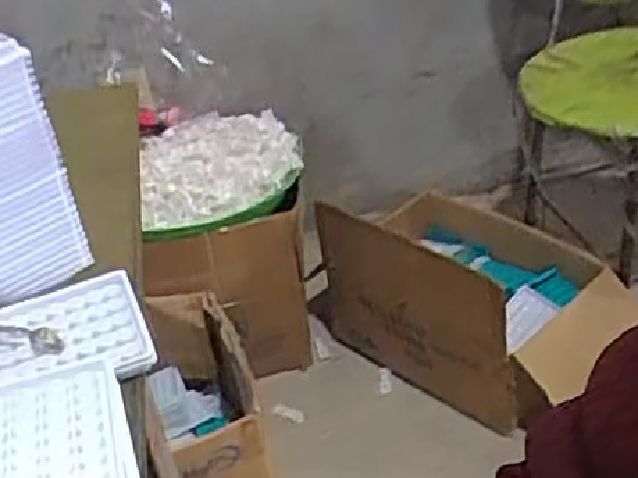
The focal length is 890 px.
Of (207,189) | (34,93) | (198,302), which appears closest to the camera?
(34,93)

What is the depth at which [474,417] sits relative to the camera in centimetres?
140.9

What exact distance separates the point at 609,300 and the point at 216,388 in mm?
617

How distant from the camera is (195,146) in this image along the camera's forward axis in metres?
1.488

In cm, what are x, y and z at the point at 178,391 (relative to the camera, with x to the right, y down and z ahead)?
(-19.8, 21.5, 126.2)

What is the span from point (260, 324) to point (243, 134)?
0.322 meters

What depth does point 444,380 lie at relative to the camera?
4.733 ft

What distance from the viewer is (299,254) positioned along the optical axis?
4.714 feet

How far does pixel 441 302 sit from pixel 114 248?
672 millimetres

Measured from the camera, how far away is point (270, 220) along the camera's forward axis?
1.429 meters

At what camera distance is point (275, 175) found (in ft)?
4.679

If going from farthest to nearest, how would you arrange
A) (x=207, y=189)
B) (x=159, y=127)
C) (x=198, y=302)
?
(x=159, y=127) → (x=207, y=189) → (x=198, y=302)

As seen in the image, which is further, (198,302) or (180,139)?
(180,139)

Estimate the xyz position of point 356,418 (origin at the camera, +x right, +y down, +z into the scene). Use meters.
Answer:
(0.060, 0.290, 1.423)

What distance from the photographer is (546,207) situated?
1595 mm

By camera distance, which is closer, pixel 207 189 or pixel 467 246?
pixel 207 189

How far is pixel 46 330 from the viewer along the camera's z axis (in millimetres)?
527

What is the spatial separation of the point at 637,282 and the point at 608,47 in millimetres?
389

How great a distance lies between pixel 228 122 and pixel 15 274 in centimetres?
98.2

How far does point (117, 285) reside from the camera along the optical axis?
0.571m

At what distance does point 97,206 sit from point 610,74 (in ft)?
2.864

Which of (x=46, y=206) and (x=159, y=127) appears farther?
(x=159, y=127)

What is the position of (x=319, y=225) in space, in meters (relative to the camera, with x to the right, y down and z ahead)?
(0.000, -0.022, 1.478)
